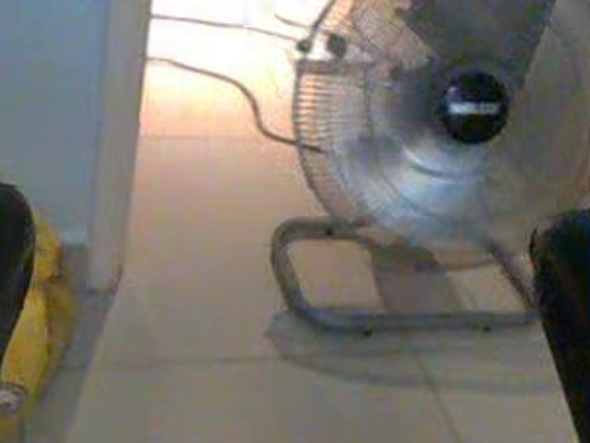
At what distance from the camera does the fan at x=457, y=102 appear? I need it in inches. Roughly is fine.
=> 43
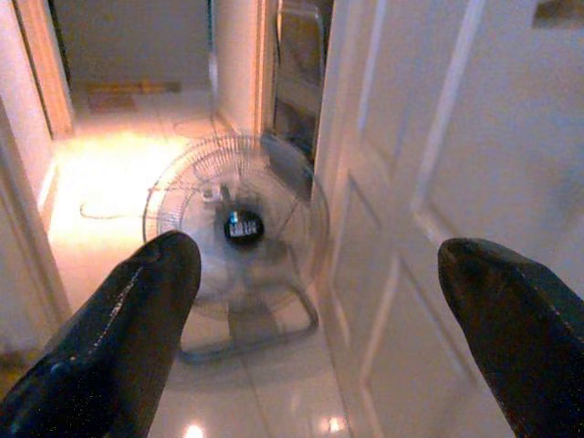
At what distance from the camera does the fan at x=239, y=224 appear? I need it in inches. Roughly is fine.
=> 34
